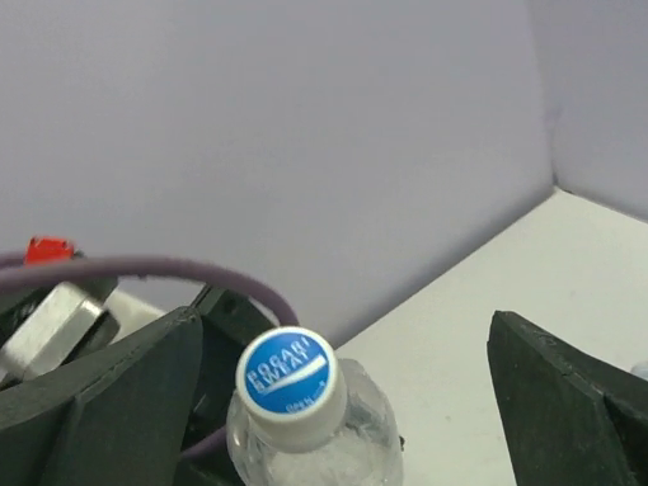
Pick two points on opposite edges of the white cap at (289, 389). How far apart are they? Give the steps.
Real size ~ 2.9 cm
Endpoints: (247, 411), (337, 366)
Size in pixels = sqrt((337 - 247)**2 + (411 - 366)**2) = 101 px
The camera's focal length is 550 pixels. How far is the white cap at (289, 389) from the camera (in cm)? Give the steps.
Distance = focal length * real size / size in pixels = 550 * 2.9 / 101 = 15.8 cm
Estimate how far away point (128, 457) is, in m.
0.101
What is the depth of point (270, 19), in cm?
64.1
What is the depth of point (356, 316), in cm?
89.6
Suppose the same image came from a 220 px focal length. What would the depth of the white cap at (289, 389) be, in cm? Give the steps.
Distance = focal length * real size / size in pixels = 220 * 2.9 / 101 = 6.3 cm
